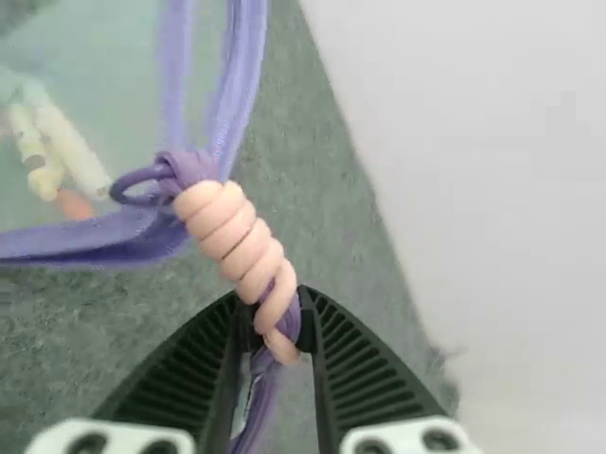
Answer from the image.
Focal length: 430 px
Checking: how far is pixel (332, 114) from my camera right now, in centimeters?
approximately 54.8cm
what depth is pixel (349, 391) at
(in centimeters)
approximately 8.6cm
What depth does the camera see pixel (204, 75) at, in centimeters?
approximately 39.6cm
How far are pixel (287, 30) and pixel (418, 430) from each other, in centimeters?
approximately 50.0cm
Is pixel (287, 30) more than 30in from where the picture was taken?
no
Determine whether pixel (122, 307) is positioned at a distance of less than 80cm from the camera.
yes
